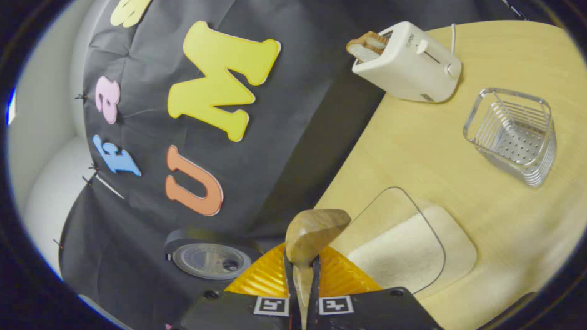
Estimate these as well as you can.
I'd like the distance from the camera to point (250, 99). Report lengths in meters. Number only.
0.564
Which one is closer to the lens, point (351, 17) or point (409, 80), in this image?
point (409, 80)
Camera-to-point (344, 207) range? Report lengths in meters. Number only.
0.573
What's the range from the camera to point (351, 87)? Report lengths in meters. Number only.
0.534
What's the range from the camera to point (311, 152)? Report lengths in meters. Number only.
0.662
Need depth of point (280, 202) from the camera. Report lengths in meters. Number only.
0.792
